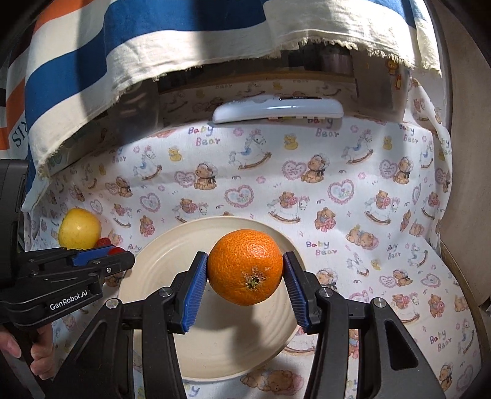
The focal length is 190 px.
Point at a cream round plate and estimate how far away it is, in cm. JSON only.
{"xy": [230, 340], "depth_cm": 13.2}
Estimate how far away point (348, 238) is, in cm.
22.8
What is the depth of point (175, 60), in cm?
12.6
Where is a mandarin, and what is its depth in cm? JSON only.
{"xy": [244, 265], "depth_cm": 9.9}
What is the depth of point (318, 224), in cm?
23.8
